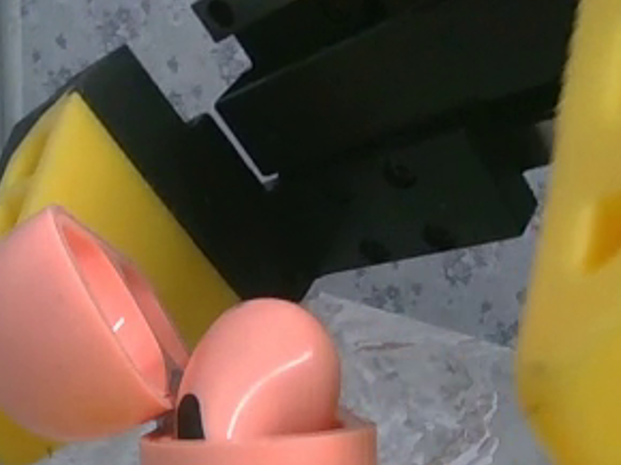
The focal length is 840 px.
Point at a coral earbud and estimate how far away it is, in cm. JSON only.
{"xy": [260, 378], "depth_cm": 7.4}
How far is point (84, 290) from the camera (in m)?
0.080
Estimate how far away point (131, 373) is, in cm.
8.0
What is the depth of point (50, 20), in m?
0.781
